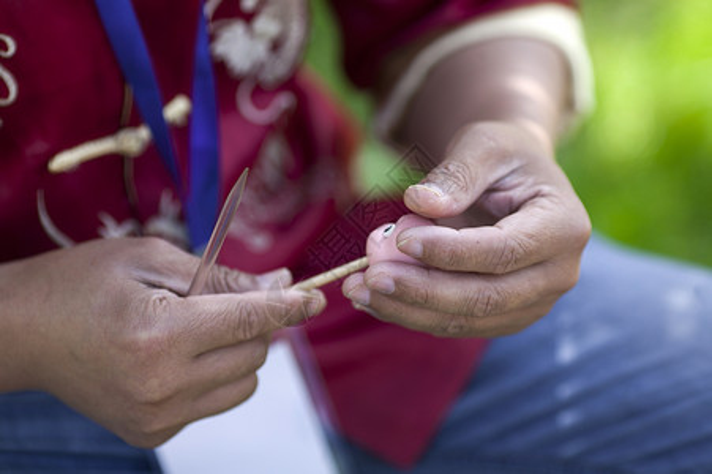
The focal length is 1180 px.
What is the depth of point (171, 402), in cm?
51.2
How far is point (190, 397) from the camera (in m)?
0.517
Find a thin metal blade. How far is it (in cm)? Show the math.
Pixel: (218, 234)
Edges: (193, 294), (247, 168)
Apparent size = sqrt((247 - 193)^2 + (294 - 168)^2) = 137 px
Real size ≈ 5.7 cm
Depth = focal length * real size / apparent size = 1180 * 5.7 / 137 = 49.1 cm
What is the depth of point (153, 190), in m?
0.626
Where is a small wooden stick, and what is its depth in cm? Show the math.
Pixel: (332, 274)
Edges: (296, 288), (367, 261)
Apparent size = sqrt((367 - 296)^2 + (288 - 261)^2) = 76 px
Real size ≈ 3.2 cm
Depth = focal length * real size / apparent size = 1180 * 3.2 / 76 = 49.7 cm
